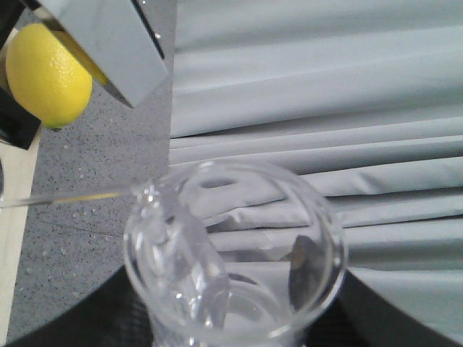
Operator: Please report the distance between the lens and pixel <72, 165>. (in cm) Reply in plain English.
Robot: Seen from the camera, pixel <72, 165> lies at a depth of 39.7 centimetres.
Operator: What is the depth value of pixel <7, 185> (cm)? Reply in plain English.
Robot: Pixel <7, 185> is at a depth of 29.0 centimetres.
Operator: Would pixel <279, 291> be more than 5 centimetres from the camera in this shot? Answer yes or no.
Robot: Yes
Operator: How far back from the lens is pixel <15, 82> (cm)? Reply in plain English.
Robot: Relative to the camera, pixel <15, 82> sits at a depth of 28.0 centimetres.
